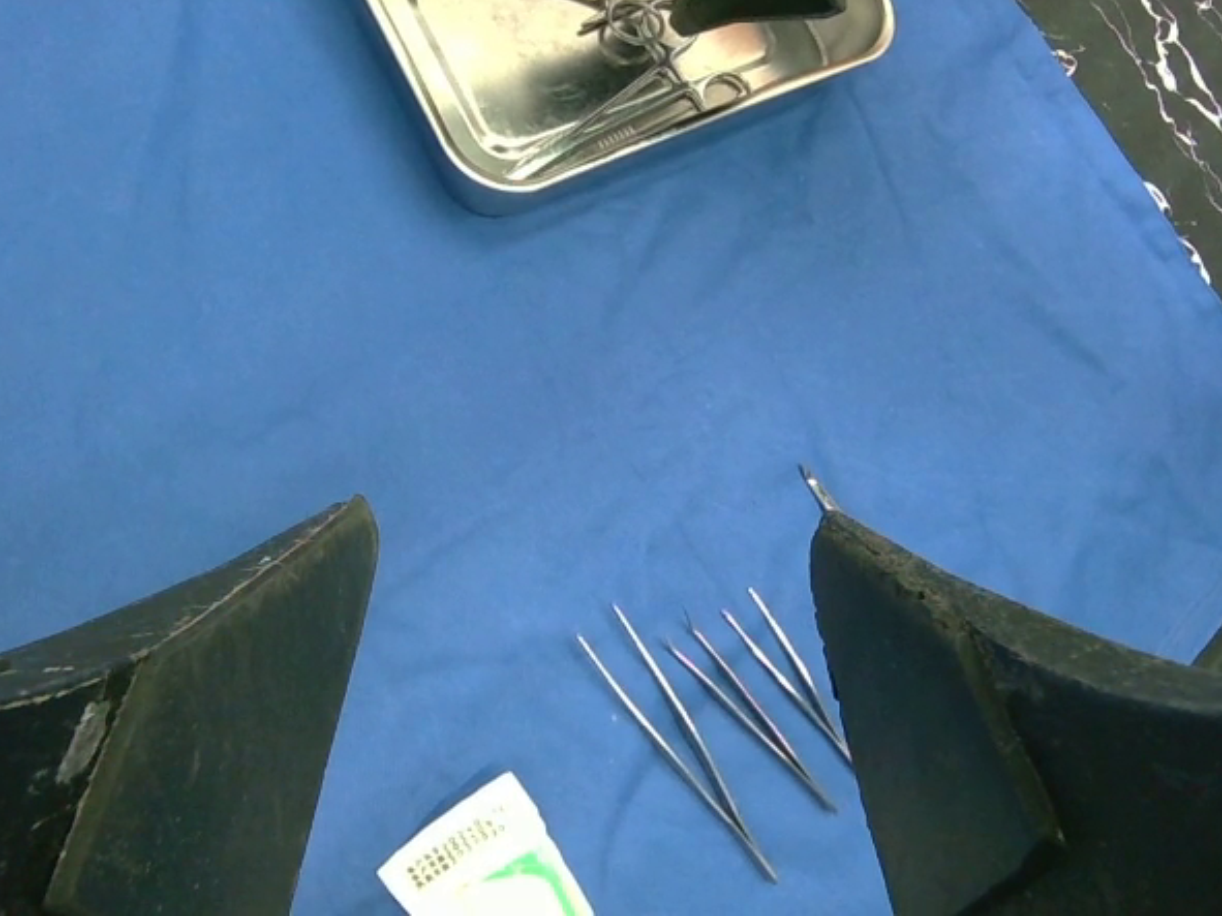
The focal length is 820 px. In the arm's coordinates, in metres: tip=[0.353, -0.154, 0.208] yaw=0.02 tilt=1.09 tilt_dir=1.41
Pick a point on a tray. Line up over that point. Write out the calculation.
Tray: pixel (495, 63)
Going straight down, the gripper lands at: (438, 556)
Offset right in the picture ≈ 0.015 m
Offset up in the picture ≈ 0.223 m
Picture right, in the arm's axes = (cos(yaw), sin(yaw)) = (cos(0.02), sin(0.02)) = (1.000, 0.020)
Picture up, in the arm's axes = (-sin(yaw), cos(yaw)) = (-0.020, 1.000)
Move = offset right * picture right + offset up * picture up = 0.015 * (1.000, 0.020) + 0.223 * (-0.020, 1.000) = (0.011, 0.223) m
Target = tip + move = (0.353, -0.154) + (0.011, 0.223) = (0.364, 0.069) m
Length of the move = sqrt(0.011^2 + 0.223^2) = 0.223 m
Lined up before the move (within 0.02 m)? 0.223 >= 0.02, so no
